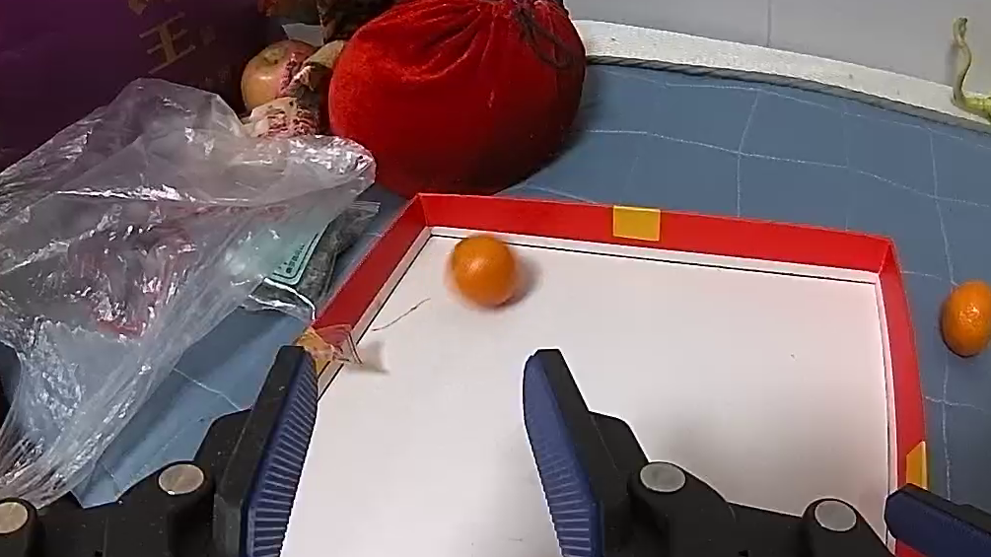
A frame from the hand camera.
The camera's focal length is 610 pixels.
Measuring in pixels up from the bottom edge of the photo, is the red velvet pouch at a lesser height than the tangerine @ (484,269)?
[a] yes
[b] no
[b] no
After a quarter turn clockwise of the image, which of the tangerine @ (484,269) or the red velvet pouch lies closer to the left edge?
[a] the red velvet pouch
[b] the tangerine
[b] the tangerine
